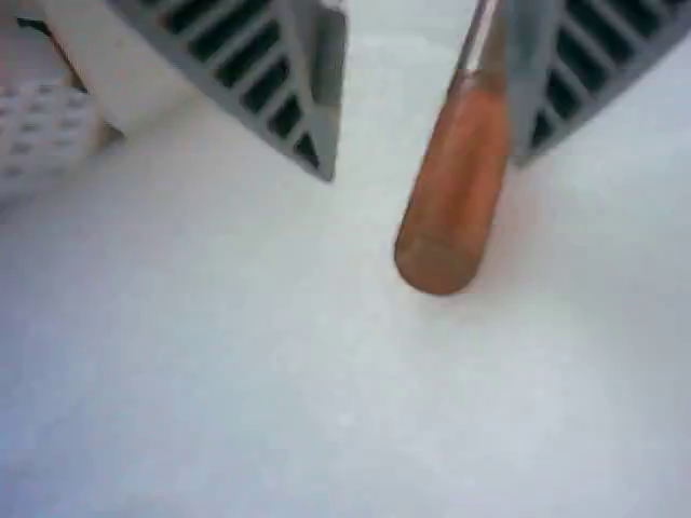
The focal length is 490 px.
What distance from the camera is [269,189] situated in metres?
0.169

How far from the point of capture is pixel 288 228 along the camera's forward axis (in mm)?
172

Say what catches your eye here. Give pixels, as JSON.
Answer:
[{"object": "copper bolt", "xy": [448, 183]}]

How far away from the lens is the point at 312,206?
0.172 m
